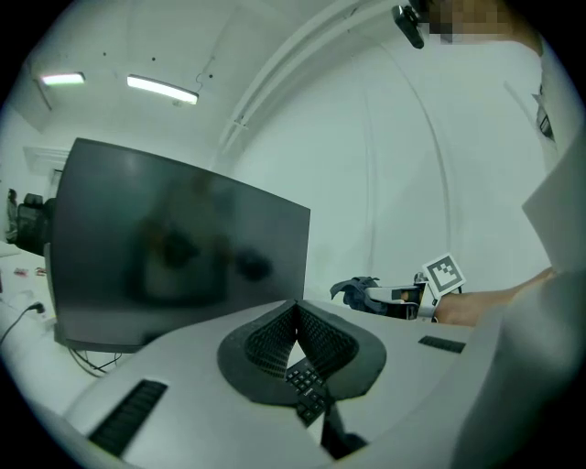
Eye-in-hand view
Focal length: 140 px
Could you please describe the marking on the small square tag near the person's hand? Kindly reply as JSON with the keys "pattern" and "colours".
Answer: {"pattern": "blocky square marker", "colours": ["black", "white"]}
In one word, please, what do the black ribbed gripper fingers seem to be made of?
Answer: Rubber
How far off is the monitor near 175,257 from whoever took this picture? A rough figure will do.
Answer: 20 cm
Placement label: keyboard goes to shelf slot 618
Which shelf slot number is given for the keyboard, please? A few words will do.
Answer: Shelf slot 618
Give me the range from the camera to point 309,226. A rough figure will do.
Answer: 46 cm
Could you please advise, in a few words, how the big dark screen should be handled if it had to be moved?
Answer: Hold the edges, avoid pressing the screen.
